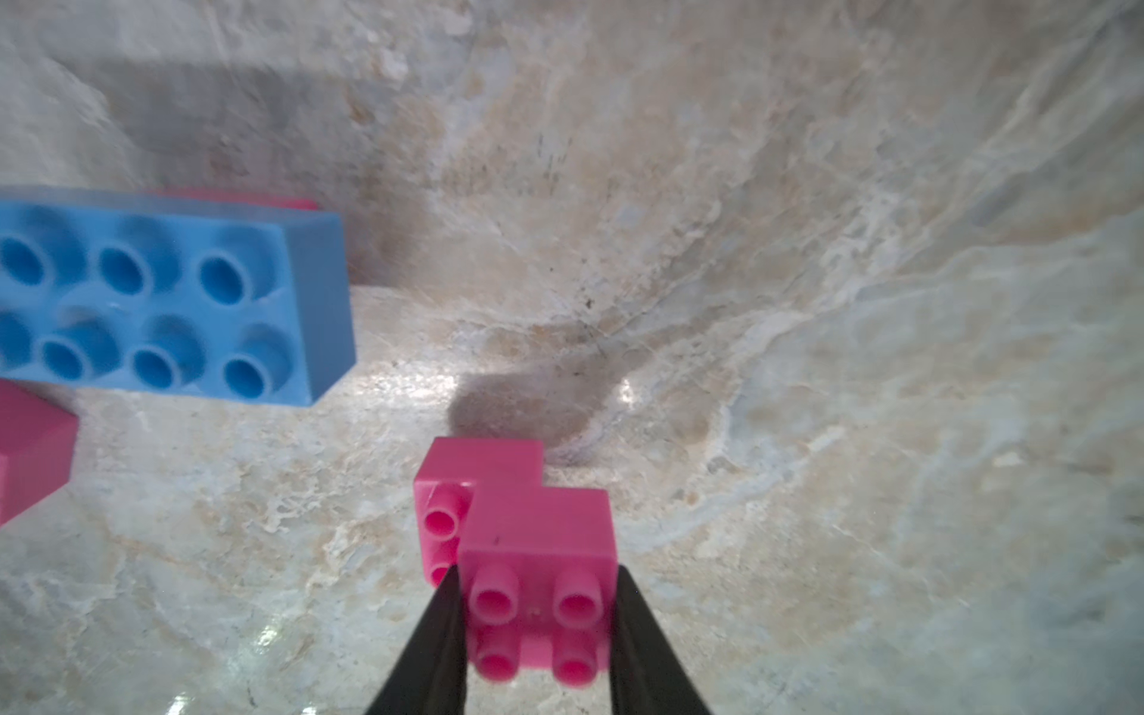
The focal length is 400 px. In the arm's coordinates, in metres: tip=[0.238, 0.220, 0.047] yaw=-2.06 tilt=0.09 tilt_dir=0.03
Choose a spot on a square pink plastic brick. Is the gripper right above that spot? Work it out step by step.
Square pink plastic brick: at (538, 562)
Going straight down, the gripper lands at: (550, 587)
Error right in the image ≈ -0.002 m
Error up in the image ≈ 0.019 m
Image right, in the arm's axes = (cos(yaw), sin(yaw)) = (cos(-2.06), sin(-2.06)) = (-0.470, -0.883)
Image up, in the arm's axes = (-sin(yaw), cos(yaw)) = (0.883, -0.470)
Move = error right * image right + error up * image up = -0.002 * (-0.470, -0.883) + 0.019 * (0.883, -0.470) = (0.018, -0.007) m
Goal = tip + move = (0.238, 0.220) + (0.018, -0.007) = (0.256, 0.213) m
Distance to move = sqrt(0.018^2 + (-0.007)^2) = 0.019 m
Lined up (within 0.02 m)? 0.019 < 0.02, so yes
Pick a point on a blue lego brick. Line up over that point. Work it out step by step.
Blue lego brick: at (161, 294)
Going straight down, the gripper lands at: (550, 587)
Error right in the image ≈ -0.065 m
Error up in the image ≈ 0.066 m
Image right, in the arm's axes = (cos(yaw), sin(yaw)) = (cos(-2.06), sin(-2.06)) = (-0.470, -0.883)
Image up, in the arm's axes = (-sin(yaw), cos(yaw)) = (0.883, -0.470)
Move = error right * image right + error up * image up = -0.065 * (-0.470, -0.883) + 0.066 * (0.883, -0.470) = (0.089, 0.026) m
Goal = tip + move = (0.238, 0.220) + (0.089, 0.026) = (0.327, 0.246) m
Distance to move = sqrt(0.089^2 + 0.026^2) = 0.093 m
Lined up before the move (within 0.02 m)? 0.093 >= 0.02, so no
